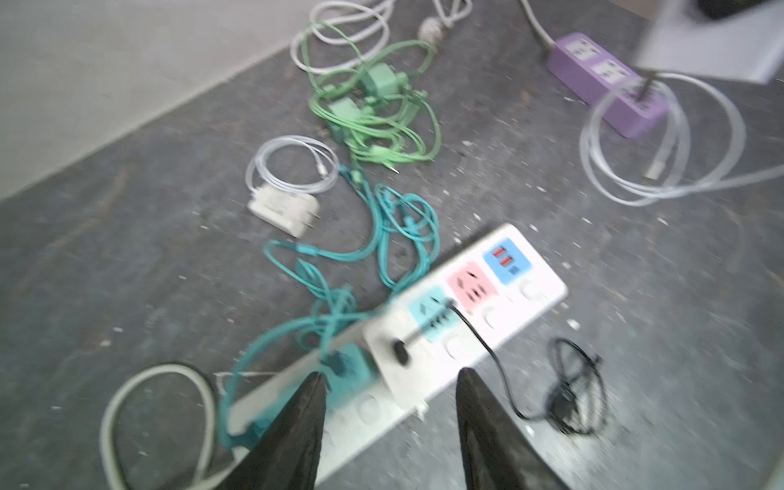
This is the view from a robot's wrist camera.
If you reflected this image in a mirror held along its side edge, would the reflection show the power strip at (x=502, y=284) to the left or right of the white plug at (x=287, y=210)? left
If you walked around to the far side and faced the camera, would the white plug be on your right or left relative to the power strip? right
